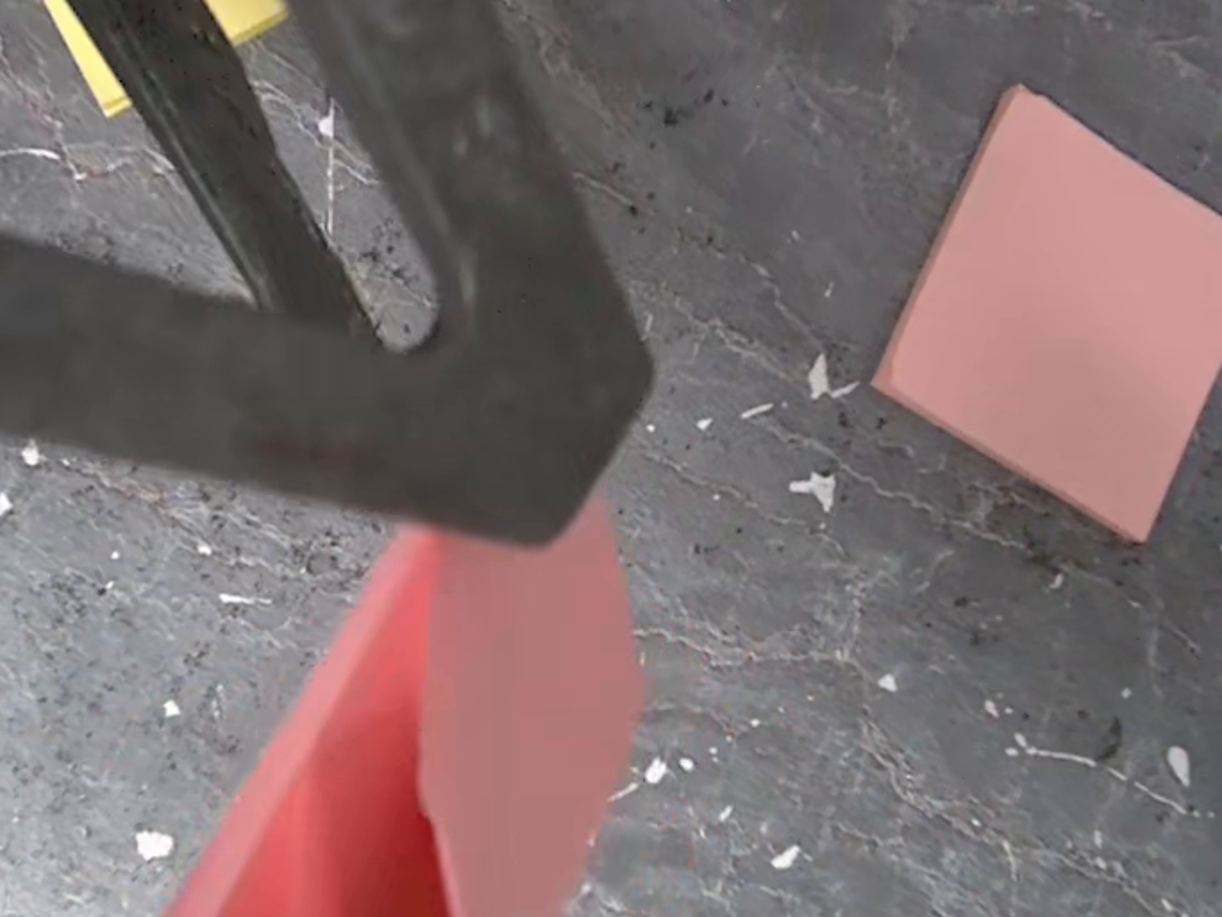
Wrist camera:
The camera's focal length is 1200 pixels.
If I flick the pink page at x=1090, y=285 sideways toward whichever left-or-right border of the image is farthest, does it go left or right?
left
Pushing the pink page rightward: does that bring it nearer the image centre?
no
